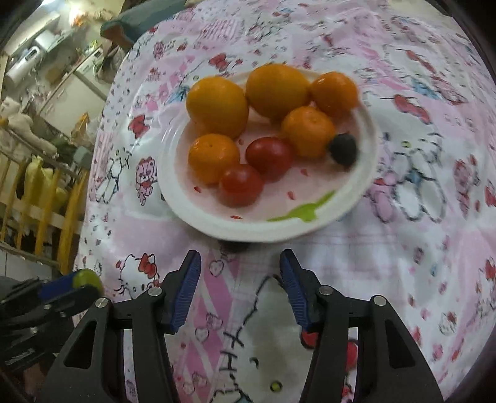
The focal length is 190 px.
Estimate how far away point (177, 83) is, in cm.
24.6
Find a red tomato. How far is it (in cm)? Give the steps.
Position in the image: (269, 154)
Edge pixels: (254, 140), (286, 171)
Apparent size = √((286 − 254)² + (171 − 140)²) = 45 px
Physical size ≈ 3.4 cm
Distance = focal length × physical size / apparent size = 190 × 3.4 / 45 = 14.4 cm
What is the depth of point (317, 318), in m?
0.064
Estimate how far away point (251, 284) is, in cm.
12.8
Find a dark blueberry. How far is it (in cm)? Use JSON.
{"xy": [343, 150], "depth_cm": 11.7}
